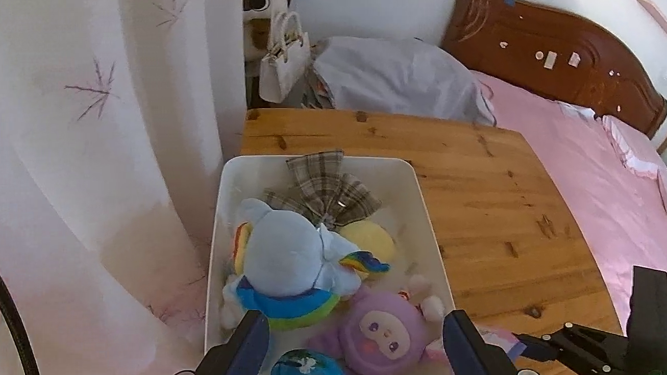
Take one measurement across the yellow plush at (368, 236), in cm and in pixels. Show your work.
Physical size ≈ 6.6 cm
Endpoints: (348, 224), (395, 252)
Size in the image = √((395 − 348)² + (252 − 224)²) = 55 px
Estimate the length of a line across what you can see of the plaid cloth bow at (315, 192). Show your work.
Physical size ≈ 10.3 cm
Endpoints: (290, 159), (340, 226)
Size in the image = √((340 − 290)² + (226 − 159)²) = 84 px
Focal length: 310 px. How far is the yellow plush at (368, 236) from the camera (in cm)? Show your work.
Depth = focal length × physical size / size in the image = 310 × 6.6 / 55 = 37.2 cm
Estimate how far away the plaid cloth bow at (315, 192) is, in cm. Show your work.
Depth = focal length × physical size / size in the image = 310 × 10.3 / 84 = 38.0 cm
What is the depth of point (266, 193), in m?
0.390
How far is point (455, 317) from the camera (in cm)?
10.8
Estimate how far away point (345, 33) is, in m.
0.942
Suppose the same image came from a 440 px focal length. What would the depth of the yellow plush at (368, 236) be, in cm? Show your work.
Depth = focal length × physical size / size in the image = 440 × 6.6 / 55 = 52.8 cm
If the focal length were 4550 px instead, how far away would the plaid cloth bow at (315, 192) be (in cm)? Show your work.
Depth = focal length × physical size / size in the image = 4550 × 10.3 / 84 = 557.9 cm
